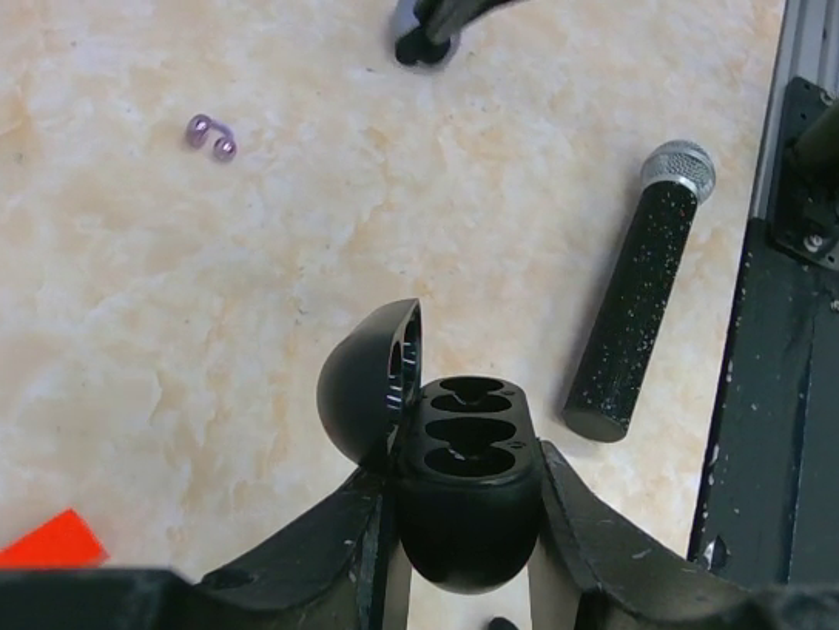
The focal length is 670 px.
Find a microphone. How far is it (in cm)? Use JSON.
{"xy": [676, 169], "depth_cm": 45.3}
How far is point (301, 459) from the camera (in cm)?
34.9
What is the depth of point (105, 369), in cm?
33.5
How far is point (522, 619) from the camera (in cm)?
35.4
